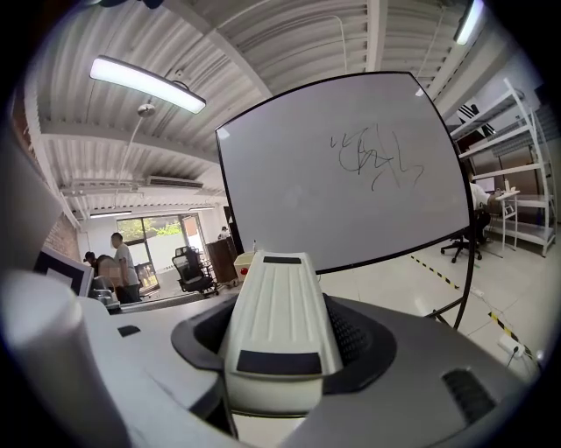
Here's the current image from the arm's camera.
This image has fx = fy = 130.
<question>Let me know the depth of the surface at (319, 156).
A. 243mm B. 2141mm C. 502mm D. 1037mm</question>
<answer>C</answer>
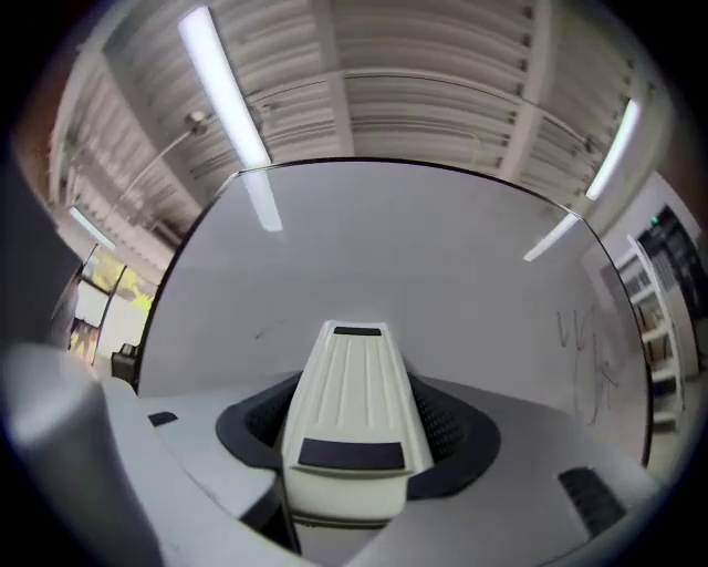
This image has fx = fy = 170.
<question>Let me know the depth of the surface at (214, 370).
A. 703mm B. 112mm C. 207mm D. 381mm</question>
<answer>B</answer>
